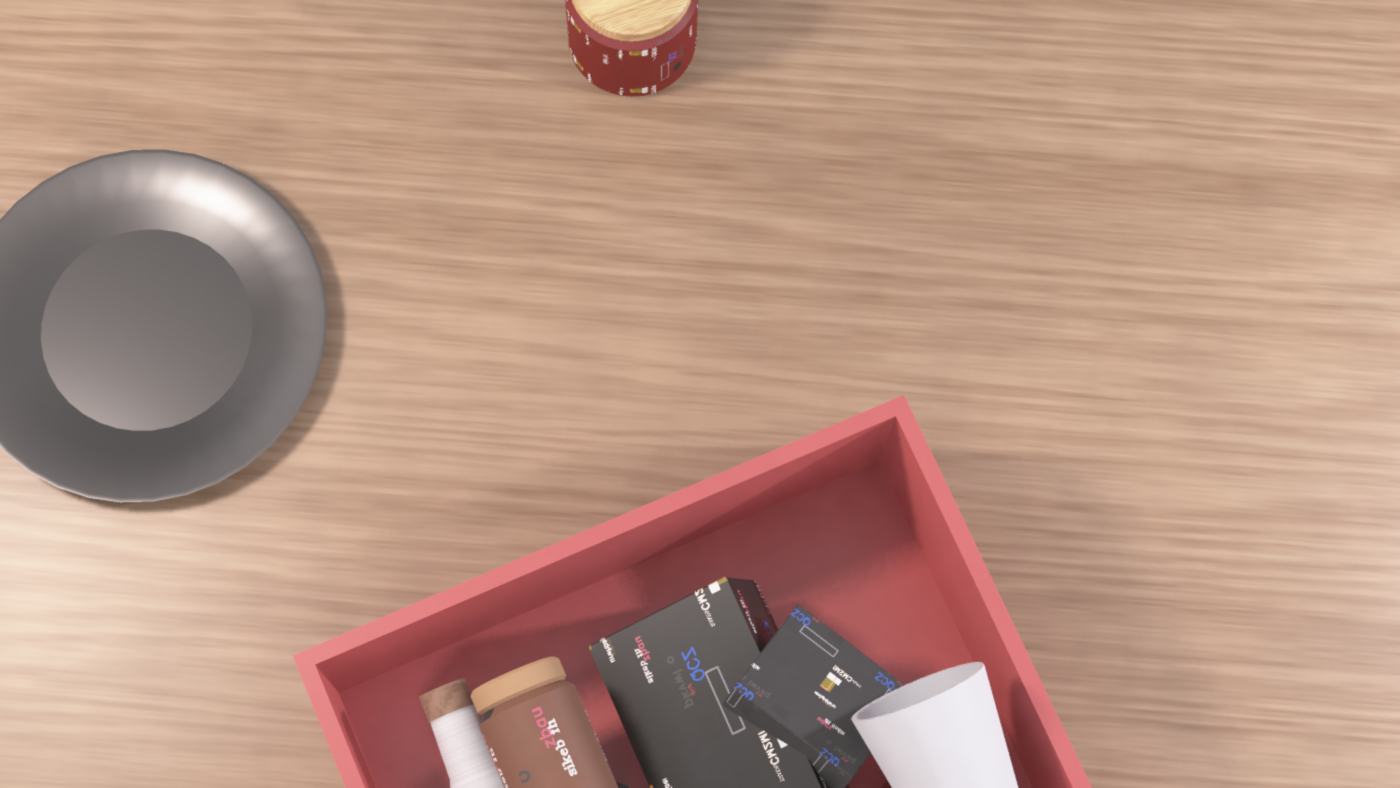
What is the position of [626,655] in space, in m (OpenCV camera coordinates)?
(-0.045, 0.160, 1.516)

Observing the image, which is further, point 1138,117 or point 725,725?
point 1138,117

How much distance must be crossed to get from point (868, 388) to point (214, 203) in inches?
17.81

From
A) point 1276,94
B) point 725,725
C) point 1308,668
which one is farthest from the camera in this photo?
point 1276,94

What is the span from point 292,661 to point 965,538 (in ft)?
1.44

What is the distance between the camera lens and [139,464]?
159.9 cm

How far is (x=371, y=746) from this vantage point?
1.56 m

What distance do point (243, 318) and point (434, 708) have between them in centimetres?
31.0

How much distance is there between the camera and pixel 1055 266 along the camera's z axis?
5.446 feet

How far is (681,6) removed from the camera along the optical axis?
5.216 feet

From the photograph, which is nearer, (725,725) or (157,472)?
(725,725)

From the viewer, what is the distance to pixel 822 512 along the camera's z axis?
1609mm

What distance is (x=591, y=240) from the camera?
1658mm

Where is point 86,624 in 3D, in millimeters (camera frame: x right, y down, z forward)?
(-393, 148, 1583)

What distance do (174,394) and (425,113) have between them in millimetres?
255

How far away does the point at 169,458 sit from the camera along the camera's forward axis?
160.1 cm

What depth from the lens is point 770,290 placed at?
165.1 centimetres
